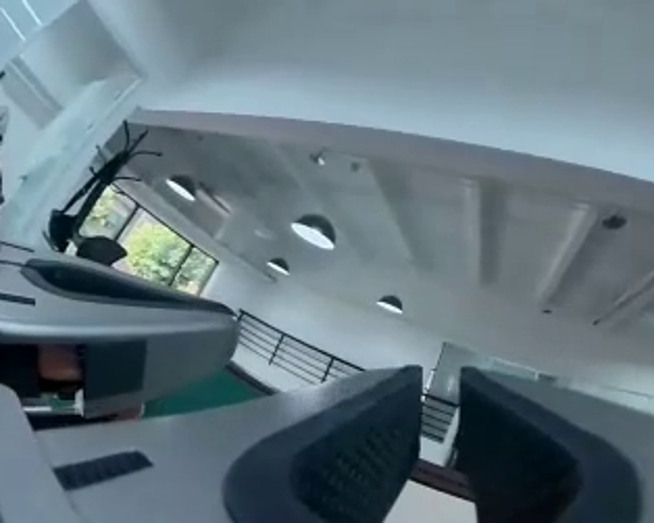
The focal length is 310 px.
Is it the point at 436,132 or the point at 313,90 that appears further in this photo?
the point at 313,90

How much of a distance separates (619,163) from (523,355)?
479.6 centimetres

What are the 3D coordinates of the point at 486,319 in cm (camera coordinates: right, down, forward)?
(275.1, 112.1, 509.5)

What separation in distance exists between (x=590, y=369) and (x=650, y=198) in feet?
15.71

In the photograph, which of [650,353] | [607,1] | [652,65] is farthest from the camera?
[650,353]

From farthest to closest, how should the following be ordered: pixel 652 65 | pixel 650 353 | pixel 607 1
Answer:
pixel 650 353
pixel 607 1
pixel 652 65

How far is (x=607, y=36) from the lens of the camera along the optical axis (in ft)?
3.36

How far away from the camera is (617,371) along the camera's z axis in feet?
11.76

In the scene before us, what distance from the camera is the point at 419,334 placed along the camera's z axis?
5773 millimetres

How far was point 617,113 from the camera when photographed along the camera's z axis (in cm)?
85.8

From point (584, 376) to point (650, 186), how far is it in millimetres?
4845

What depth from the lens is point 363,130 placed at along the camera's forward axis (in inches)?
52.98

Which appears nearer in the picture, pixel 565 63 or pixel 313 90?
pixel 565 63

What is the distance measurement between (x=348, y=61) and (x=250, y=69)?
79.3 cm

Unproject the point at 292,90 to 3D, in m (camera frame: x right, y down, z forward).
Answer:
(-0.248, -0.977, 1.739)

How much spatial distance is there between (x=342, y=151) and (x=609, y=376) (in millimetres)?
5469

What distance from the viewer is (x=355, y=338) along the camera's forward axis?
620.7 cm

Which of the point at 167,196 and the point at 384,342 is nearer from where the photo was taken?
the point at 167,196

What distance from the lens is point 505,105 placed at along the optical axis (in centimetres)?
111.3

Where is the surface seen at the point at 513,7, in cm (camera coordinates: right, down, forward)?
(110.2, -168.7, 140.2)

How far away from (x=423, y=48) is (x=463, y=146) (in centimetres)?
87.8

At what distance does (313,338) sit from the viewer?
6.47 m

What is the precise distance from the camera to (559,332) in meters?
4.38
